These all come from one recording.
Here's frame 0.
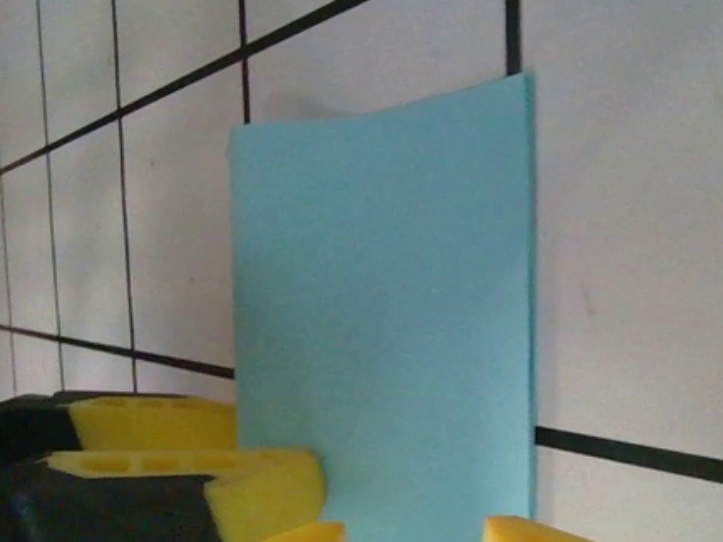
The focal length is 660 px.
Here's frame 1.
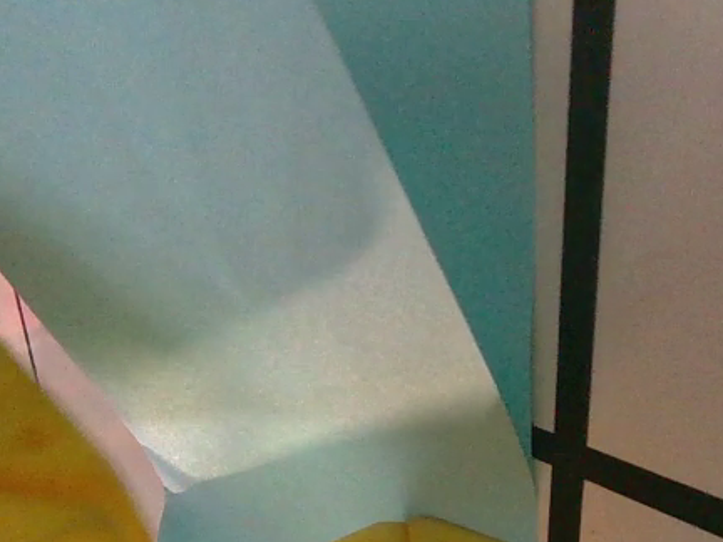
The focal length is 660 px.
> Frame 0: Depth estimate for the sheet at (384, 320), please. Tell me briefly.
0.161 m.
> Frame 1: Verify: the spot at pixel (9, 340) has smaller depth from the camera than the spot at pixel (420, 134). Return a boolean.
false
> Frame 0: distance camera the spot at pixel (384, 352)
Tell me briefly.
About 0.162 m from the camera.
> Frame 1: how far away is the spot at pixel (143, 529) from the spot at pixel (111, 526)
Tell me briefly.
They're about 0.007 m apart.
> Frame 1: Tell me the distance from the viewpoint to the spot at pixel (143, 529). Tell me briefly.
0.082 m.
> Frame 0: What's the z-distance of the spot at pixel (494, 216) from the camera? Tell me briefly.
The camera is 0.135 m from the spot at pixel (494, 216).
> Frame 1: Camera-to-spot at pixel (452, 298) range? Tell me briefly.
About 0.074 m from the camera.
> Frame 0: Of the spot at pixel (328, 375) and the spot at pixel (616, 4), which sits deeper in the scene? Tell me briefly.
The spot at pixel (328, 375) sits farther back.
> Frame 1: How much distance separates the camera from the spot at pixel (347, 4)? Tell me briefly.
Around 0.068 m.
